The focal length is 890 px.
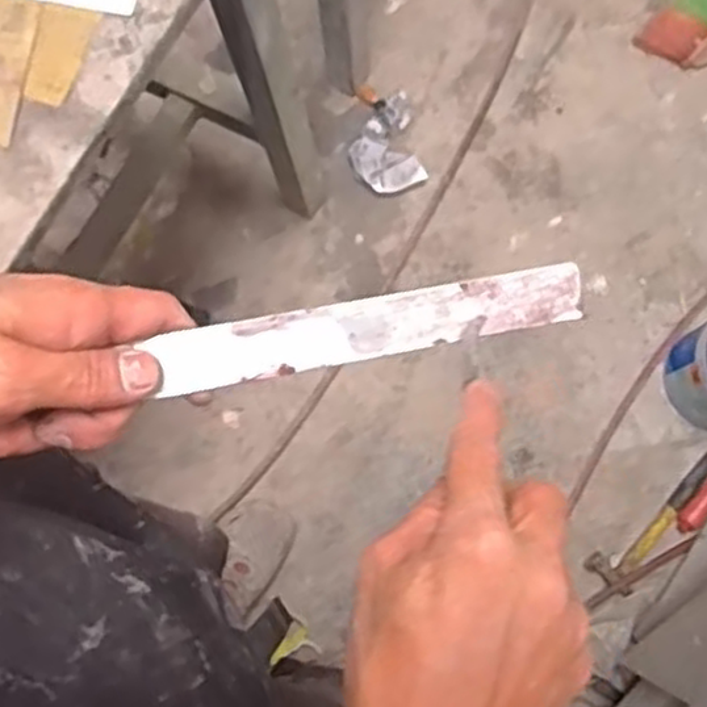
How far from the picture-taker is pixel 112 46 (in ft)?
2.473

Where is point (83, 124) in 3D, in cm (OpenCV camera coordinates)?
(-22.5, -19.1, 74.1)

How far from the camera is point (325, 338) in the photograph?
0.364 meters

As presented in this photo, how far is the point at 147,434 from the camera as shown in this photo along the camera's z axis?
1355 mm

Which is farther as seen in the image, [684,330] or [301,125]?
[684,330]

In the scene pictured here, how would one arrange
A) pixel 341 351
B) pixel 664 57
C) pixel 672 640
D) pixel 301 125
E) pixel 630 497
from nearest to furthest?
pixel 341 351 < pixel 672 640 < pixel 301 125 < pixel 630 497 < pixel 664 57

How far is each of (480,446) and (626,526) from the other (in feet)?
3.584

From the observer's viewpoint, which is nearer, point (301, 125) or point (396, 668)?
point (396, 668)

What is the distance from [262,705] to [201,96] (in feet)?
3.074

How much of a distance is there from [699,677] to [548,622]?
2.504ft

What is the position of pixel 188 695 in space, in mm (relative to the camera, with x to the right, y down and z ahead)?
(-65, 134, 348)

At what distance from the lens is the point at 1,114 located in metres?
0.742

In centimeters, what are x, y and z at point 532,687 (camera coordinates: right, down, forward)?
(6.3, 11.7, 30.9)

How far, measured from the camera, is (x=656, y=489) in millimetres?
1360

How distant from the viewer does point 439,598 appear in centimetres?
30.4

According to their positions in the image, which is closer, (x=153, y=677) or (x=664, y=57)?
(x=153, y=677)

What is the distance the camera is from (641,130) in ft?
4.899

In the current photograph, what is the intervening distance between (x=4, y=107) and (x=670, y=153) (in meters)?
1.120

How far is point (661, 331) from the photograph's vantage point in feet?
4.644

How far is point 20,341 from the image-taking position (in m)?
0.313

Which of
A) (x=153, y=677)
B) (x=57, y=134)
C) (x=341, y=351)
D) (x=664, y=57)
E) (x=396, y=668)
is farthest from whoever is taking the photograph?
(x=664, y=57)

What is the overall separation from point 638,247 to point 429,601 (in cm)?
125.2

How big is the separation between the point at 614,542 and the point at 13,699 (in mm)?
1179
